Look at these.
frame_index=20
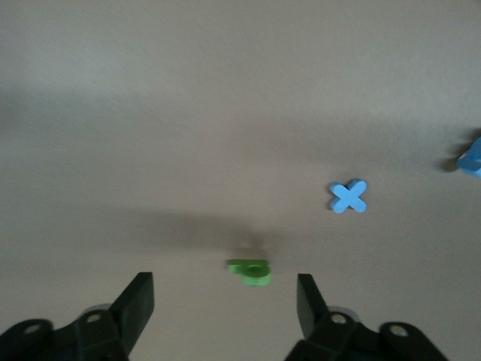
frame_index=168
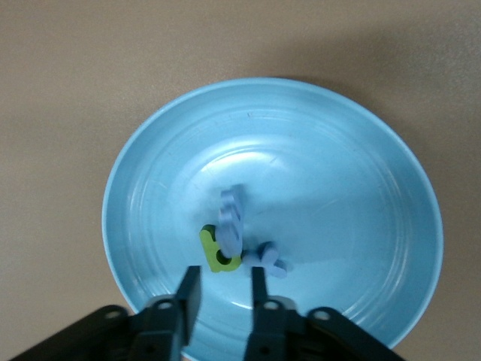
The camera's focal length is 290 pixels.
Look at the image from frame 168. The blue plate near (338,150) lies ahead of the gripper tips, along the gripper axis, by 0.9 centimeters.
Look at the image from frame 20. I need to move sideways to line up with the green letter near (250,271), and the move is 1.6 centimeters right.
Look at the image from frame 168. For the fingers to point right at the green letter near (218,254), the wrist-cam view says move up.
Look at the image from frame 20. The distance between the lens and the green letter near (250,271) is 22.4 centimeters.
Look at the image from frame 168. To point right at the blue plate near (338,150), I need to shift 6.5 centimeters right and 8.1 centimeters up.
